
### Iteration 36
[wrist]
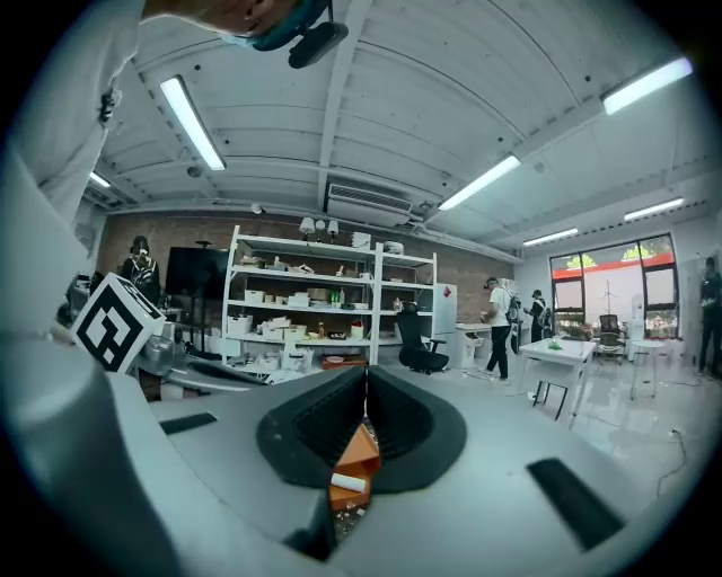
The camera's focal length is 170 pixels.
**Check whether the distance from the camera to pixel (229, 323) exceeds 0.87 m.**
Yes.

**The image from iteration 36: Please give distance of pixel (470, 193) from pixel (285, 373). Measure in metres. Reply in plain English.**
roughly 3.01 m

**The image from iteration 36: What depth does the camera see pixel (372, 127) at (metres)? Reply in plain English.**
About 1.41 m.


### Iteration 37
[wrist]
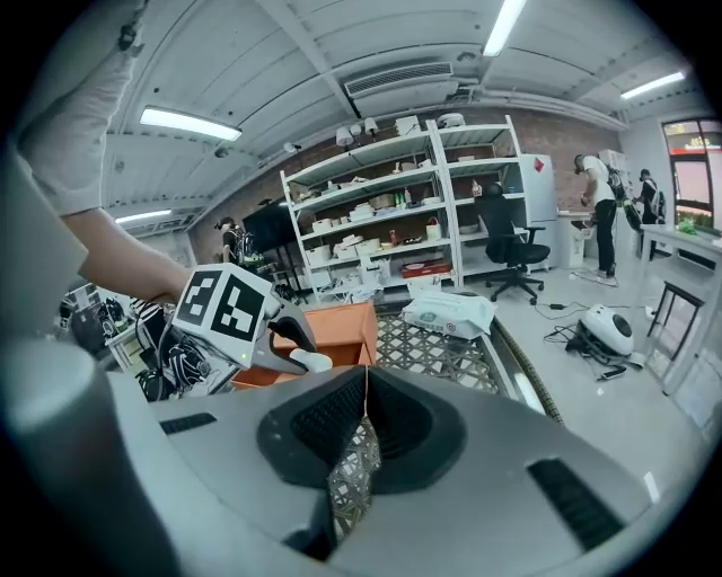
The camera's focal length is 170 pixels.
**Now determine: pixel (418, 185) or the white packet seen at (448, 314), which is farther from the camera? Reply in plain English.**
Pixel (418, 185) sits farther back.

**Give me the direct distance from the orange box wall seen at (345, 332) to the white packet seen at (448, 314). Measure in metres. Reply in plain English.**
Just about 0.21 m.

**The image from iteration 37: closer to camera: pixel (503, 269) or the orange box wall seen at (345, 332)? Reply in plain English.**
I'd say the orange box wall seen at (345, 332).

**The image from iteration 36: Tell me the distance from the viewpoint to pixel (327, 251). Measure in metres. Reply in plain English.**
2.45 m from the camera.

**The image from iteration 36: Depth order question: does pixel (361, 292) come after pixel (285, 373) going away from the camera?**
Yes.

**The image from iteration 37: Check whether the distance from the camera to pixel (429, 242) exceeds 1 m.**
Yes.

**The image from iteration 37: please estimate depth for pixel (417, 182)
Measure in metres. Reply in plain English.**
2.16 m or so.

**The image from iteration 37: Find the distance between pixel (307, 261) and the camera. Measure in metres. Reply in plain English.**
Depth: 2.39 m.

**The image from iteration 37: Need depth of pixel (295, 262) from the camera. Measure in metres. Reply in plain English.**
Pixel (295, 262) sits about 3.07 m away.

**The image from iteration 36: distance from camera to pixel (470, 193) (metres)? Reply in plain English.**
I'd say 1.74 m.

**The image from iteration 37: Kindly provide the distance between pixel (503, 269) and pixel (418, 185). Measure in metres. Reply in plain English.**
It's about 1.67 m.

